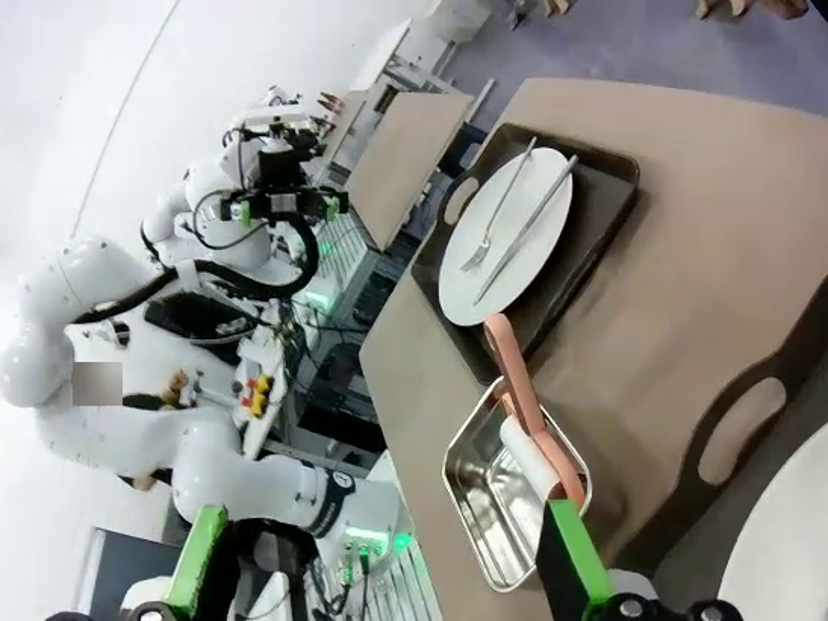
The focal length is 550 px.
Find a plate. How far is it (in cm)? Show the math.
Location: (460, 285)
Opposite edges: (453, 321), (557, 152)
Size in the image = sqrt((557 - 453)^2 + (321 - 152)^2) = 198 px
Real size ≈ 25.9 cm
Distance from the camera = focal length * real size / size in the image = 550 * 25.9 / 198 = 71.9 cm
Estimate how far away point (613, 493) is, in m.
0.414
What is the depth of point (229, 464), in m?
0.828
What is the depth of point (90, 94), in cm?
352.7
